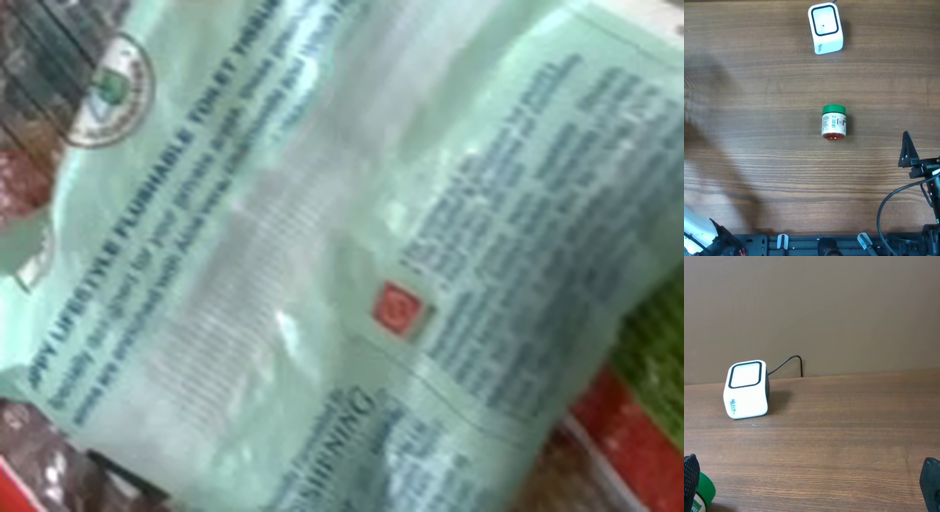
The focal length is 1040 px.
Question: Please tell me the depth of the point at (294, 36) as seen from the camera. Report lengths in cm. Round it.
Answer: 11 centimeters

Question: Camera distance of the pale mint-green plastic packet near (450, 185)? Report lengths in cm. Round it.
Answer: 11 centimeters

Question: what is distance of the point at (247, 284) to the camera
Report lengths in cm. Round it.
Answer: 12 centimeters

Question: Does the gap between the lens and the point at (443, 90) exceed 5 centimeters?
Answer: yes

Question: Straight-line distance, the point at (252, 430) to the pale mint-green plastic packet near (450, 185)? Report lengths in cm. Round it.
Answer: 4 centimeters

Question: Not the pixel distance, the real one: how far is the point at (456, 116) from the point at (294, 36)? Report lengths in cm. Round it.
Answer: 2 centimeters

